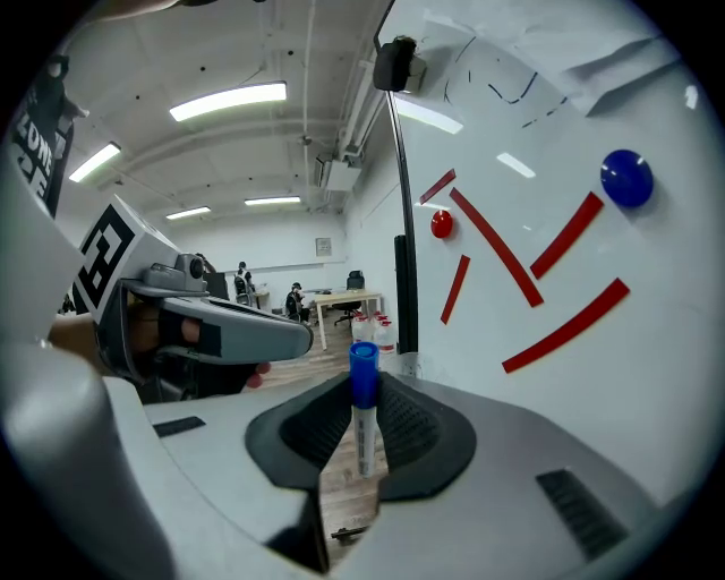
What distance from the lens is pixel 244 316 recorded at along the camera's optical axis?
0.311 ft

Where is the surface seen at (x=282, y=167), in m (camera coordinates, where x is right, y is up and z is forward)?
(-1.717, 2.552, 2.945)

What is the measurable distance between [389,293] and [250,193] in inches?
158.33

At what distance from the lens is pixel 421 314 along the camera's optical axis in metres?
0.227

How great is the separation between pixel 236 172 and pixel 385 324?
4.276m

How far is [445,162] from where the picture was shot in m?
0.146

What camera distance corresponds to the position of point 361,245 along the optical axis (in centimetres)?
366.1

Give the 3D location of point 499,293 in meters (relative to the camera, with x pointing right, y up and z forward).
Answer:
(0.107, -0.004, 0.116)

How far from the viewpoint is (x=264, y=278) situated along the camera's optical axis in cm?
445.1

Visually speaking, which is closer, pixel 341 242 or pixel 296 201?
pixel 296 201

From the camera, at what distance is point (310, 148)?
243.2 cm

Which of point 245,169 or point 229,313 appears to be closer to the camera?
point 229,313

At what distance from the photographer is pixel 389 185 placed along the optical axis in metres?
2.126

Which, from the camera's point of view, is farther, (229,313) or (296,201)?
(296,201)

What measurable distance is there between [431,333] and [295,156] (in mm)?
3850

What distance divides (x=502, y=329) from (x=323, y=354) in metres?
2.599

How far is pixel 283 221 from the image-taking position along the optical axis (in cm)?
424.5
